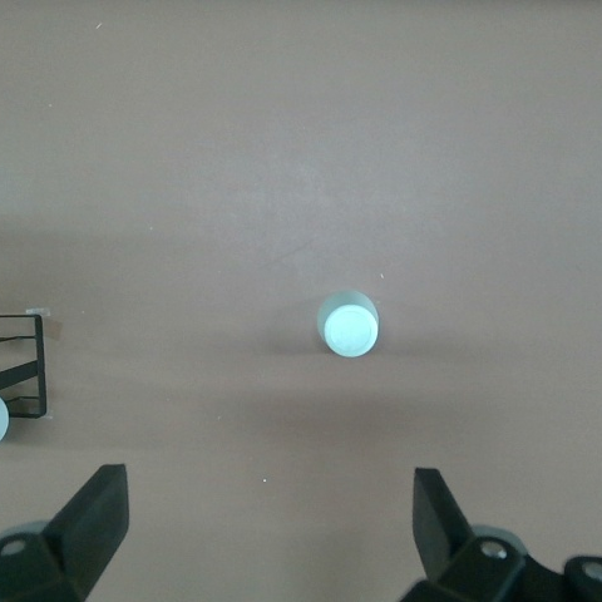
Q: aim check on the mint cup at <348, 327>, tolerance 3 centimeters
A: No
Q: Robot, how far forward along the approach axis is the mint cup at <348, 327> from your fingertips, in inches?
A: 13.5
